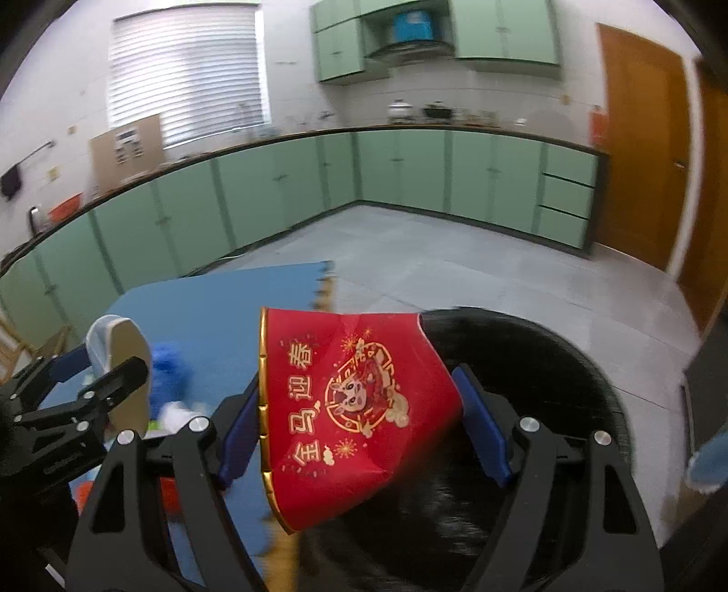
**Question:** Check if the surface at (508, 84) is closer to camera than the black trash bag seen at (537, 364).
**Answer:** no

